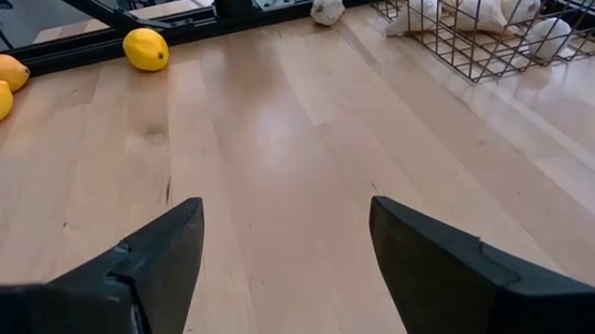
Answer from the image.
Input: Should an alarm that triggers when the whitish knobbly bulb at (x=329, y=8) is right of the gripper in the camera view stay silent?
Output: no
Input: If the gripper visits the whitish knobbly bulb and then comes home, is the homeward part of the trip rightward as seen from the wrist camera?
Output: no
